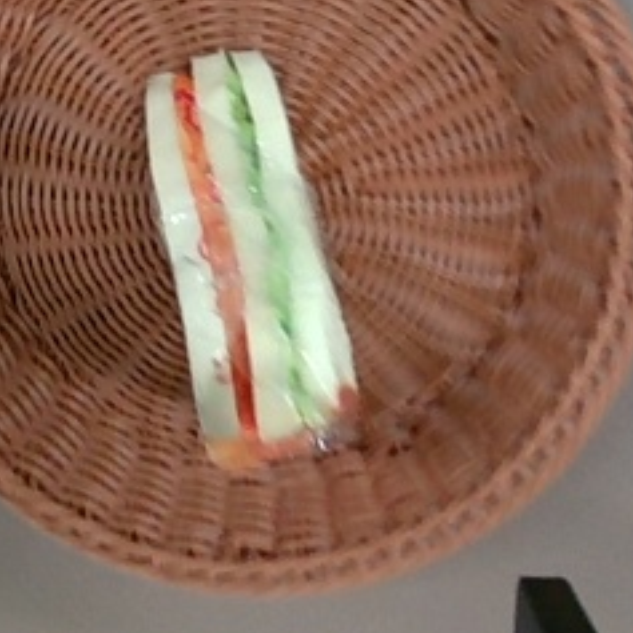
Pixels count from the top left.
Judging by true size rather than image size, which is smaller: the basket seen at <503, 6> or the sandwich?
the sandwich

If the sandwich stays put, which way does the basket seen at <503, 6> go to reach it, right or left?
left

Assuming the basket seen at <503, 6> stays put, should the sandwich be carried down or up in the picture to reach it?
up

